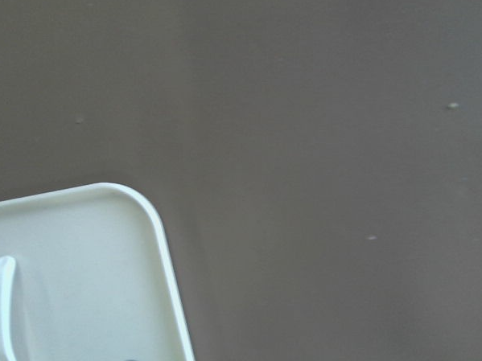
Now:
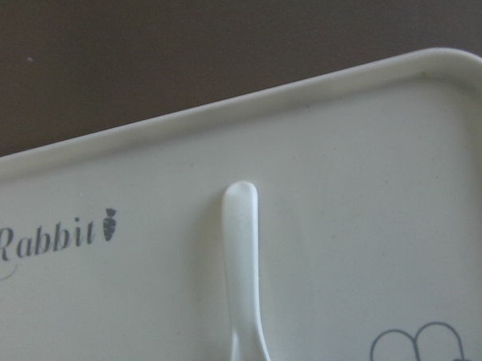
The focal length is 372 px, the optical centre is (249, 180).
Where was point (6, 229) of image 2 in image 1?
out of view
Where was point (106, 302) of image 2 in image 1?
out of view
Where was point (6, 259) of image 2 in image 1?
out of view
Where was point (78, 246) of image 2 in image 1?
out of view
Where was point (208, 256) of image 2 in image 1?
out of view
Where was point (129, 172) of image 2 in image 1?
out of view
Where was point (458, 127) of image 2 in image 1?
[116, 231]
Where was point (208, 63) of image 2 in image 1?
out of view
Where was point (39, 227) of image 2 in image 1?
out of view
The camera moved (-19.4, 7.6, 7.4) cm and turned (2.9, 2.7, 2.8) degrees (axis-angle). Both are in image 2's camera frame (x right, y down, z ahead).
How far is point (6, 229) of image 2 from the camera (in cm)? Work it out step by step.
Same point in image 1: out of view, so can't triangulate
Estimated depth ≈ 20.1 cm
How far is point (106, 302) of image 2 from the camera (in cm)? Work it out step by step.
Same point in image 1: out of view, so can't triangulate
Estimated depth ≈ 19.6 cm
